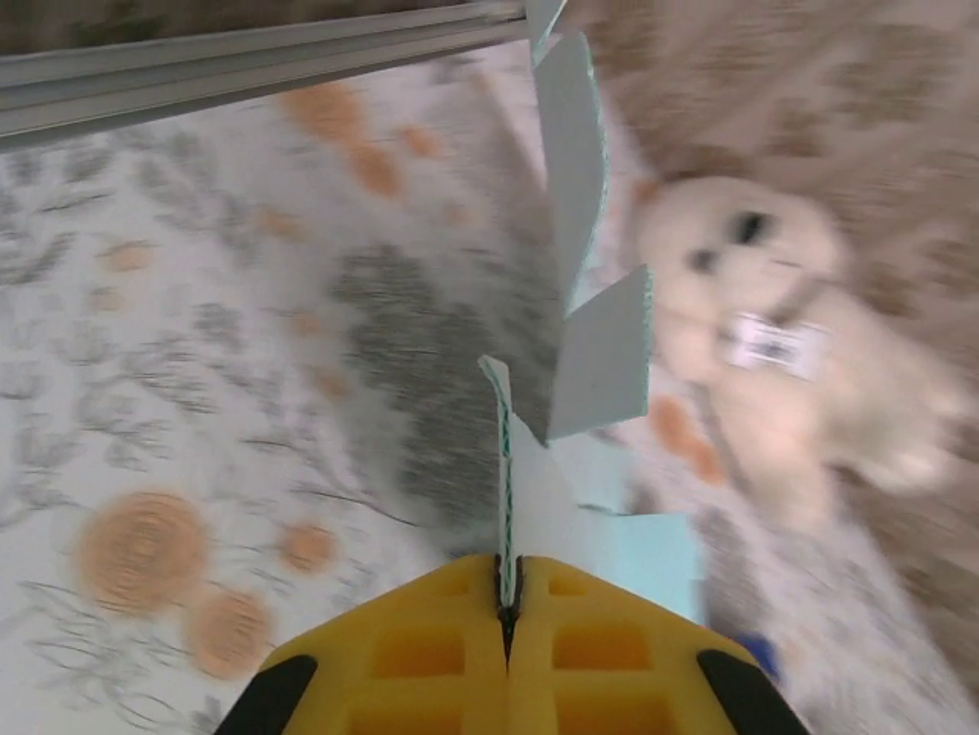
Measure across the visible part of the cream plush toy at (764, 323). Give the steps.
Physical size ≈ 23.2 cm
Endpoints: (661, 192), (897, 493)
Size in pixels = sqrt((897 - 661)^2 + (493 - 192)^2) = 382 px
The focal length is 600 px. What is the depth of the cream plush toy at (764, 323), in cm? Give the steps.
Distance = focal length * physical size / size in pixels = 600 * 23.2 / 382 = 36.4 cm
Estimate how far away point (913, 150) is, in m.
0.403
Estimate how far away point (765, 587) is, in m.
0.406
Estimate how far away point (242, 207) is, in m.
0.256
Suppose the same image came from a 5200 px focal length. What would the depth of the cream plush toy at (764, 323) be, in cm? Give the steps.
Distance = focal length * physical size / size in pixels = 5200 * 23.2 / 382 = 315.8 cm
